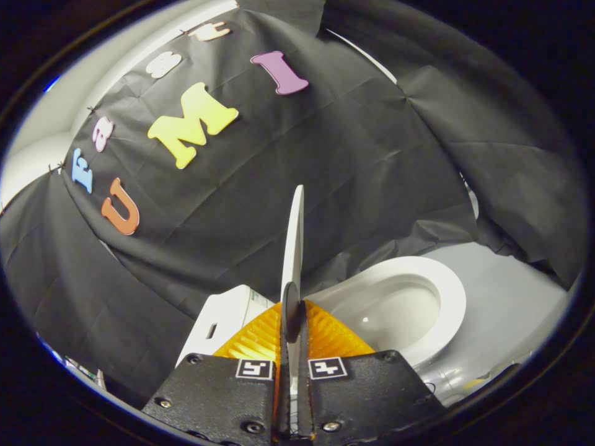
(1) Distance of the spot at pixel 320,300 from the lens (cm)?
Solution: 54.4
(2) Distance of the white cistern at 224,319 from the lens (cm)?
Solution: 42.4
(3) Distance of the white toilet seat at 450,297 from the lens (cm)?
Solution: 29.0
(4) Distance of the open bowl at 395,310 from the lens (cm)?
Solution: 49.5
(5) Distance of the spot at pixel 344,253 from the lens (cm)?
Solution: 111.3
